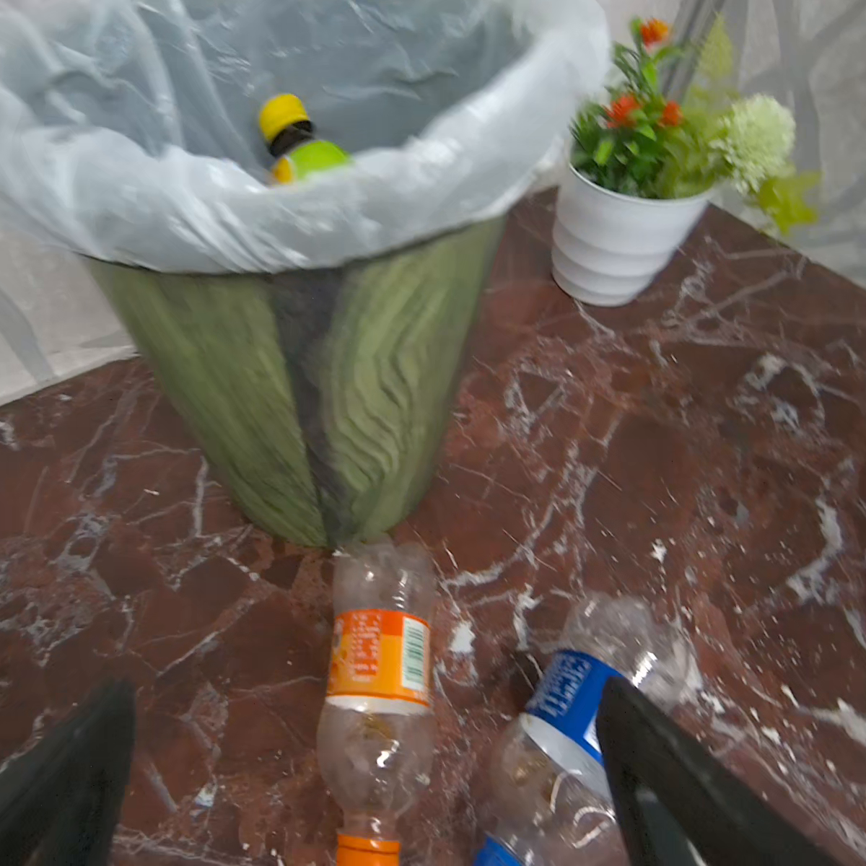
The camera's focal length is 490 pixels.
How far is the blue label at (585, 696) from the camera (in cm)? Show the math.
Actual span ≈ 3.9 cm
Opposite edges: (564, 734), (604, 664)
Apparent span = sqrt((604 - 564)^2 + (734 - 664)^2) = 81 px
Distance = focal length * actual span / apparent span = 490 * 3.9 / 81 = 23.6 cm
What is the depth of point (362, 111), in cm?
30.4
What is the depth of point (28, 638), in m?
0.326
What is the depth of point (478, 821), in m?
0.265
